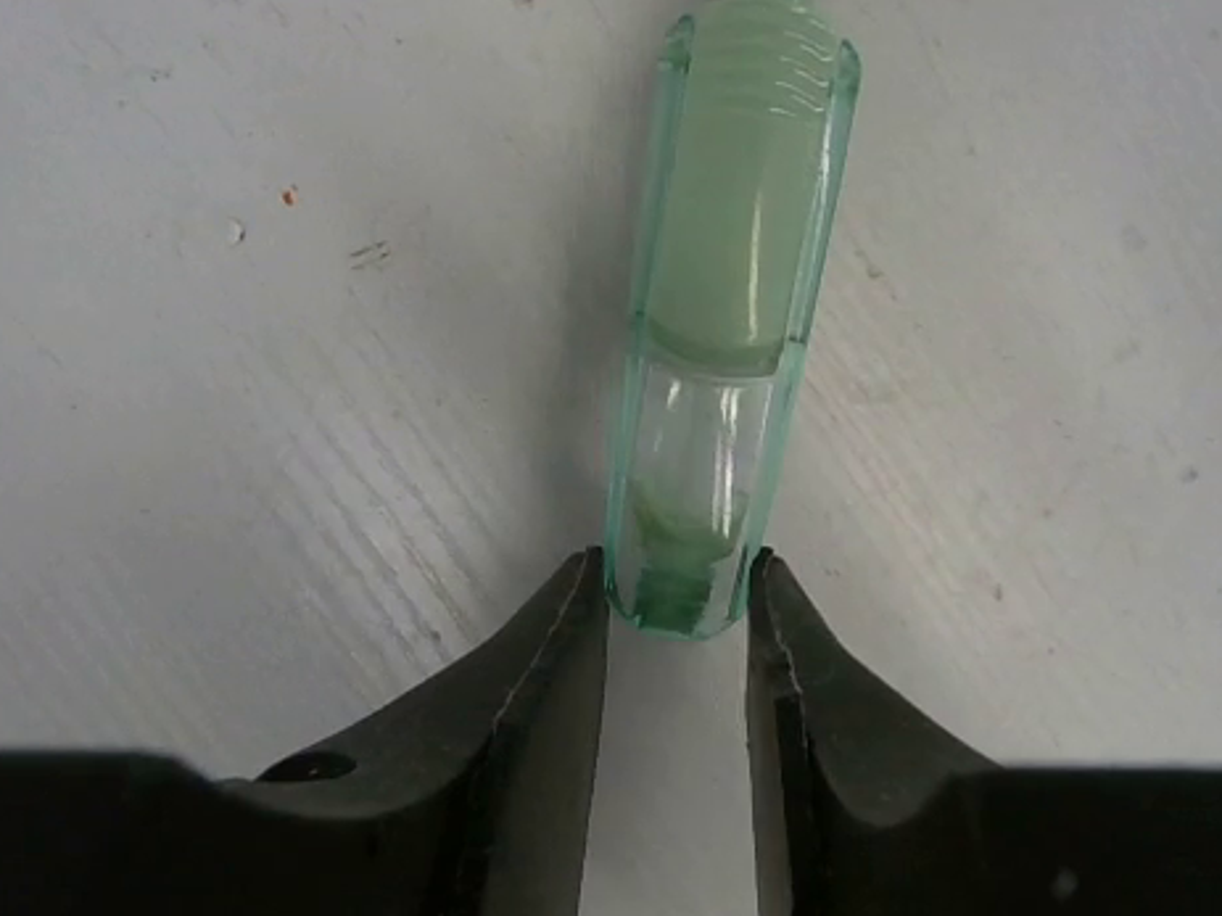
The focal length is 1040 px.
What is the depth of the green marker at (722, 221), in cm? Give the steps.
Actual span ≈ 2.5 cm
Edge pixels: (643, 206), (827, 242)
Span in pixels = √((827 − 643)² + (242 − 206)²) = 187 px
Depth = focal length × actual span / span in pixels = 1040 × 2.5 / 187 = 13.9 cm
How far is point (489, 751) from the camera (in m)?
0.079
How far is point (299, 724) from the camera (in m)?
0.165
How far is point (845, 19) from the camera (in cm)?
16.0
